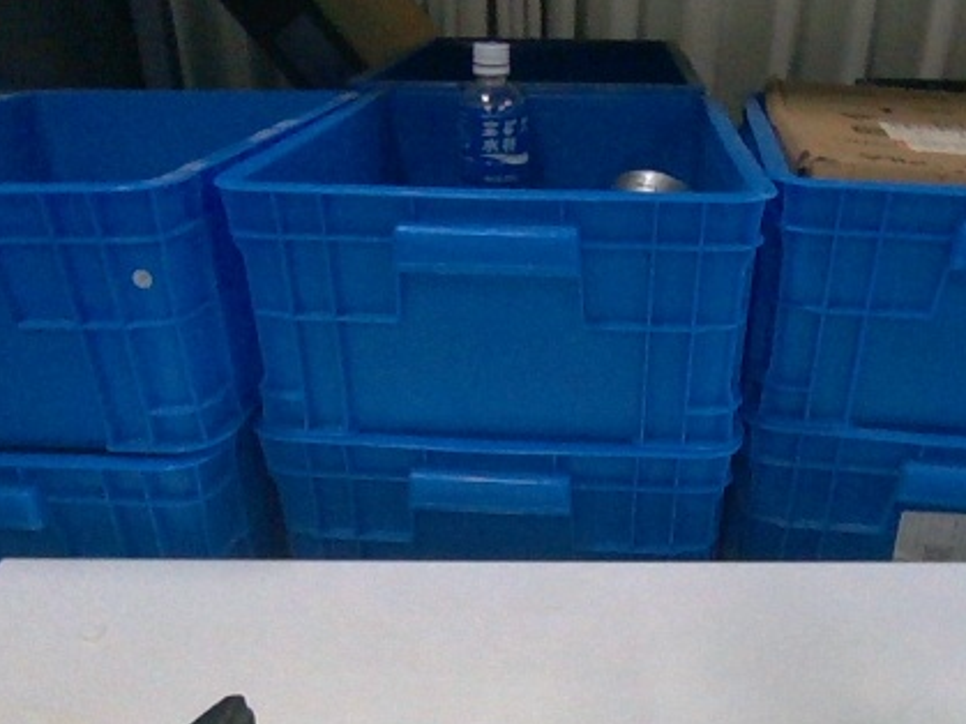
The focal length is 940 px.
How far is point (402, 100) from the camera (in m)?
0.865
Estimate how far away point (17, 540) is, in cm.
60.0
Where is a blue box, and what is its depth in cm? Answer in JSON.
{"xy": [568, 307], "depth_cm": 54.4}
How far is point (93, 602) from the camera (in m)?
0.537
